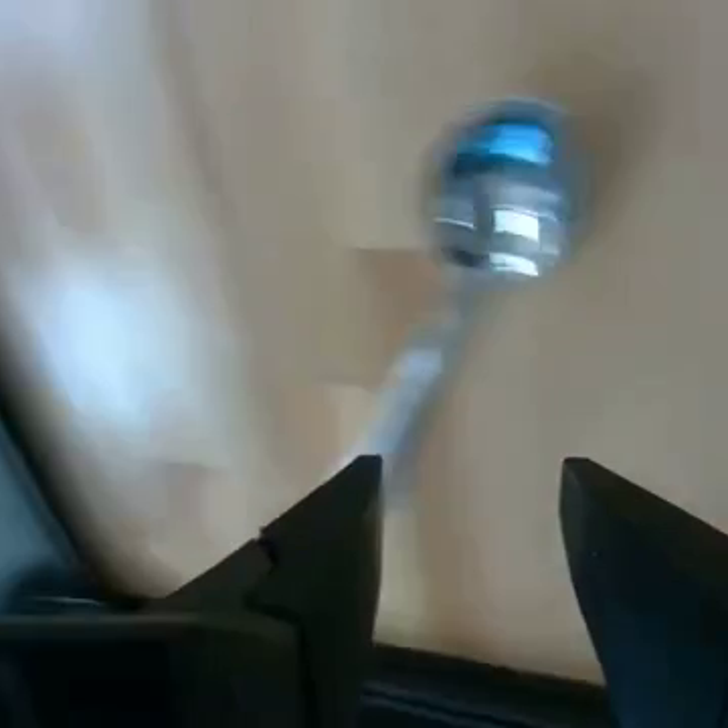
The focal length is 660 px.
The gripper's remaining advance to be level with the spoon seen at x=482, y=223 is 0.077 m.
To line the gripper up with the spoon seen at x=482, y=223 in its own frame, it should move 0.007 m right and 0.034 m up.
